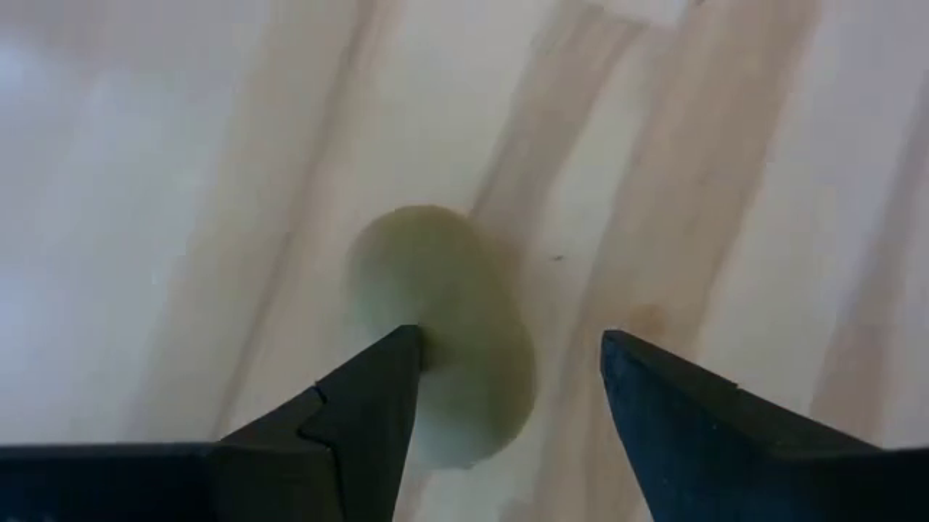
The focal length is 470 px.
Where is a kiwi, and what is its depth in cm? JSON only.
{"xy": [442, 334], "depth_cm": 10.5}
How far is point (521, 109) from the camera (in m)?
0.124
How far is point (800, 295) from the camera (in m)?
0.126
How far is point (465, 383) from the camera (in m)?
0.105
